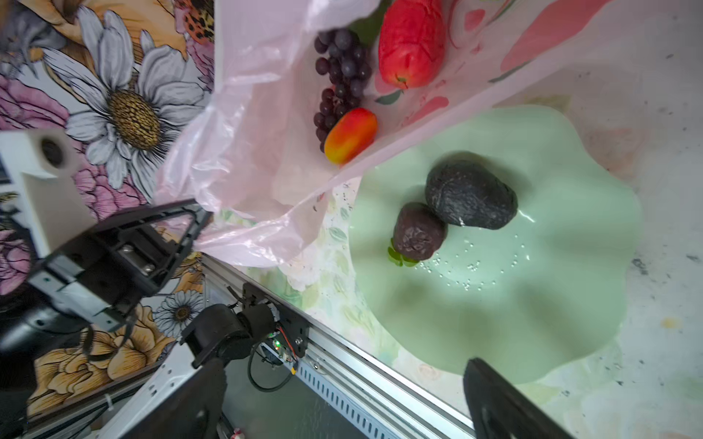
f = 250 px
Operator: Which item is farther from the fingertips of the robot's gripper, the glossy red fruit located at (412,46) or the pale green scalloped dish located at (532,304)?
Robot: The glossy red fruit.
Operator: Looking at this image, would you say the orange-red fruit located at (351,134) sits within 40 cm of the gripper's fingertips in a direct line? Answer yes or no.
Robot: Yes.
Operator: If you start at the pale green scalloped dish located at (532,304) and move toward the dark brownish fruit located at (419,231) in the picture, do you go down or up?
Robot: Up.
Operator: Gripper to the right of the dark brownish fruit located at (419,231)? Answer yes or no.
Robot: No.
